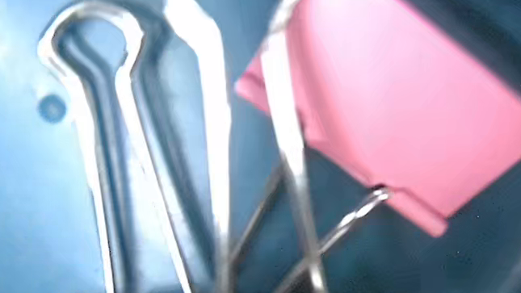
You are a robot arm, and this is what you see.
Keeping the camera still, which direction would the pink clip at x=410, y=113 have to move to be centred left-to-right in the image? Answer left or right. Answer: Left.
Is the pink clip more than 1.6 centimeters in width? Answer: Yep.
